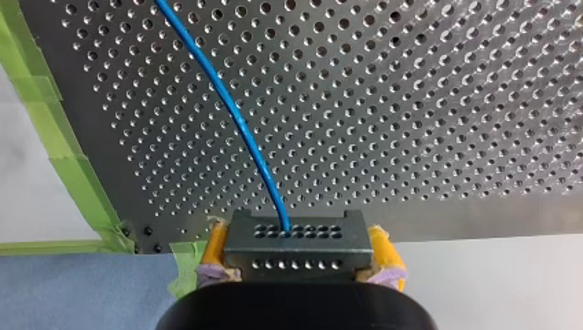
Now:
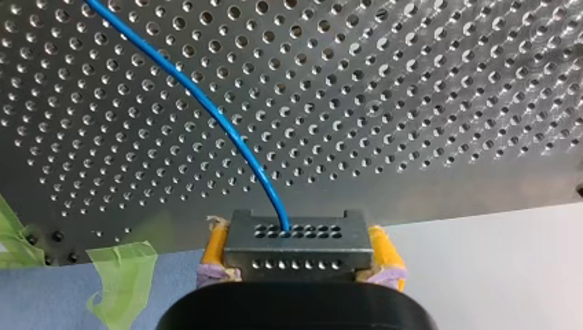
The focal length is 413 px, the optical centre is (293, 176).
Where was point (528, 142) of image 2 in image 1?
[534, 169]
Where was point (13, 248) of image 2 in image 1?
[106, 237]
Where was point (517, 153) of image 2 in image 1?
[524, 178]
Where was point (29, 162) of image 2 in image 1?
[132, 173]
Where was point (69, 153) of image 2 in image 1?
[167, 167]
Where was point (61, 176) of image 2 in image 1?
[156, 184]
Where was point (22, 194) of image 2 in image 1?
[123, 197]
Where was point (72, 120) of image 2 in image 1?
[173, 143]
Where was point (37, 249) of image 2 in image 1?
[129, 240]
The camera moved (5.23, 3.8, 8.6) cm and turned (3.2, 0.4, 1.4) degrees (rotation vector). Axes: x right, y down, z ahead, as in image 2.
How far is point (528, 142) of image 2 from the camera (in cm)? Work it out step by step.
Match in image 1: (534, 169)
Lens distortion: small
Without the rotation = (534, 169) rotated by (-3.2, -0.4, -1.4) degrees = (530, 186)
Shift in y = 186 - 142 = 44 px
Pixels from centre = 186 - 176 = 10 px
Depth = (focal length · move down - pixels from centre · move ahead) / shift = (413 · 3.8 - 10 · 8.6) / 44 = (1569.4 - 86) / 44 = 1483.4 / 44 = 33.7 cm
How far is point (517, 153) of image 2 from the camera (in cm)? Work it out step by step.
Match in image 1: (524, 178)
Lens distortion: small
Without the rotation = (524, 178) rotated by (-3.2, -0.4, -1.4) degrees = (521, 195)
Shift in y = 195 - 153 = 42 px
Pixels from centre = 195 - 176 = 19 px
Depth = (focal length · move down - pixels from centre · move ahead) / shift = (413 · 3.8 - 19 · 8.6) / 42 = (1569.4 - 163.4) / 42 = 1406 / 42 = 33.5 cm
